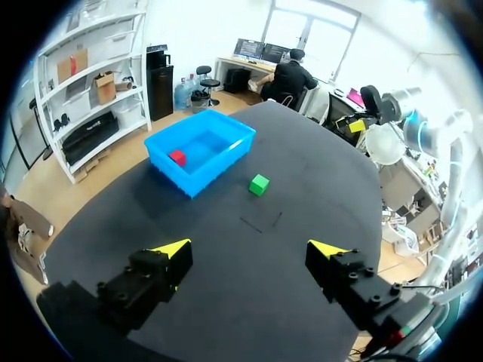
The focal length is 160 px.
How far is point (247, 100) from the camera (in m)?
2.51
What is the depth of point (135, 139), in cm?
137.8
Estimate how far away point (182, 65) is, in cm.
160.0
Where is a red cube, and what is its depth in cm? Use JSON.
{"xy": [176, 154], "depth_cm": 33.2}
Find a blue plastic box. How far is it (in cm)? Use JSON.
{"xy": [212, 139], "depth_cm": 44.1}
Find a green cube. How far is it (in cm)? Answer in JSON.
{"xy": [259, 184], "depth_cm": 33.5}
